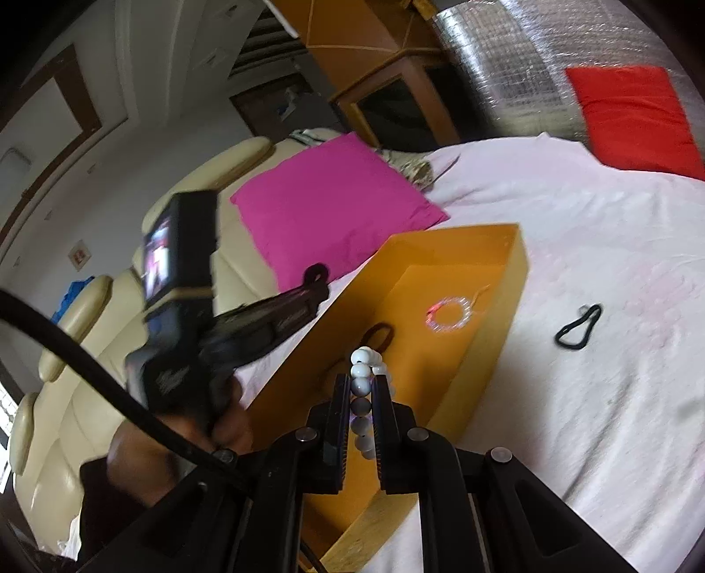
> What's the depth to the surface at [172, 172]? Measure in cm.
~296.7 cm
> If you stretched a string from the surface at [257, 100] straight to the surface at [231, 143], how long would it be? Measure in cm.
~93.4 cm
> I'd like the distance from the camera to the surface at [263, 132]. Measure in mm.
~3627 mm
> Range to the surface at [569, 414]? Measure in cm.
~15.1 cm
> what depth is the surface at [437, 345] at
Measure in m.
~0.274 m
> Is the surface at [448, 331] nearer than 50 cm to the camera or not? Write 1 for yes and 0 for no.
1
